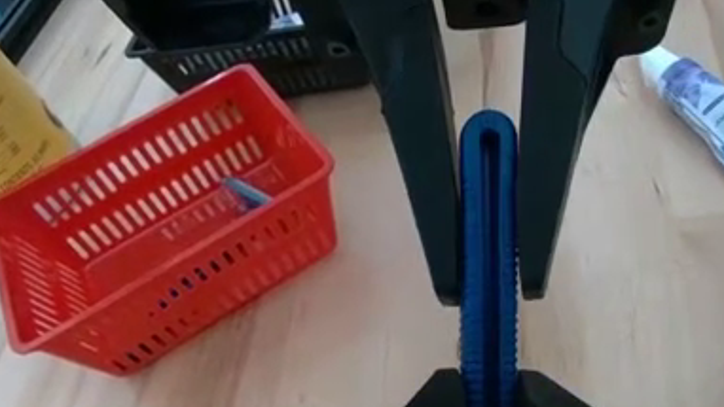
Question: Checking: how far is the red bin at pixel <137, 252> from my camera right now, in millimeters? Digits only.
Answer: 341

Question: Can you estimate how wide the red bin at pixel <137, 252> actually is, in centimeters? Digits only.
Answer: 15.2

